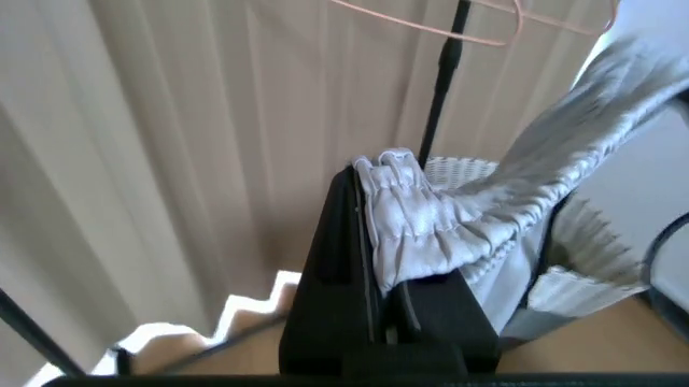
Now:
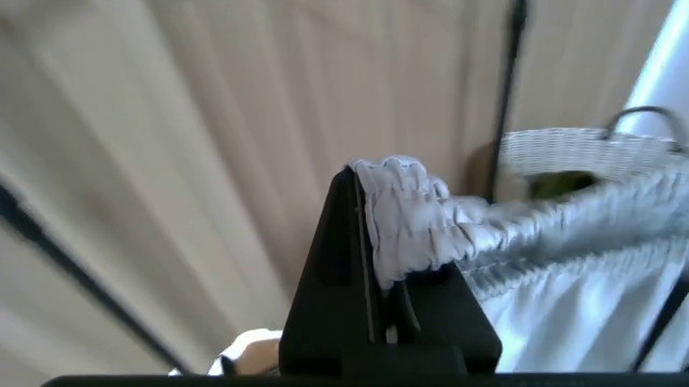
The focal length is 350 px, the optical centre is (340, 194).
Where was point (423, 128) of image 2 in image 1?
[356, 140]
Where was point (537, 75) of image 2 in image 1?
[464, 110]
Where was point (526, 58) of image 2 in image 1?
[457, 93]
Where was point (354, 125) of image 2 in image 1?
[290, 127]
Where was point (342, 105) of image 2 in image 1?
[280, 106]
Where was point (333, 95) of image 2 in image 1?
[272, 94]
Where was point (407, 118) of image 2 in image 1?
[342, 129]
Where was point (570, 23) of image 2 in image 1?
[496, 69]
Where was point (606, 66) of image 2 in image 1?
[521, 112]
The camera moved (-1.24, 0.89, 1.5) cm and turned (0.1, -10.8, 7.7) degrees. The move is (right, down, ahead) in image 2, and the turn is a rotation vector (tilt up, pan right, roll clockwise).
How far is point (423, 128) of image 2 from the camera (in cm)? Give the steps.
Same point in image 1: (356, 140)
Lens distortion: small
Corrected for the turn = (356, 140) rotated by (-0.1, 10.8, -7.7) degrees = (416, 133)
Shift in x = 416 - 423 = -7 px, too small to triangulate
Depth ~ 73.7 cm
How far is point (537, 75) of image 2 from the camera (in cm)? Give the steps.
Same point in image 1: (464, 110)
Lens distortion: small
Corrected for the turn = (464, 110) rotated by (-0.1, 10.8, -7.7) degrees = (530, 81)
Shift in x = 530 - 537 = -7 px, too small to triangulate
Depth ~ 78.8 cm
